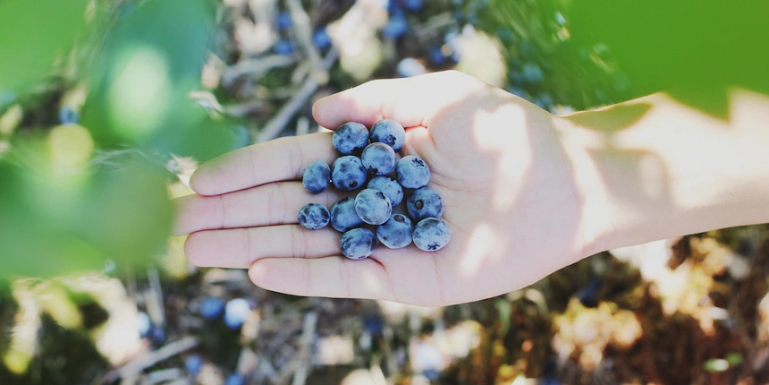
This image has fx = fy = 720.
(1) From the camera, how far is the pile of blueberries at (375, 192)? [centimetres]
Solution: 33.0 cm
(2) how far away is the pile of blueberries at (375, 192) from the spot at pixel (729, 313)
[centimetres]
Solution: 25.4 cm
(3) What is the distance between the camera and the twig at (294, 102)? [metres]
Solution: 0.463 m
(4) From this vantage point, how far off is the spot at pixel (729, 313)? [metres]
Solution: 0.441 m
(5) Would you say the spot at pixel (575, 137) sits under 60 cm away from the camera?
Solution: yes
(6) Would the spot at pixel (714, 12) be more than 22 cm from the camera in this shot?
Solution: no
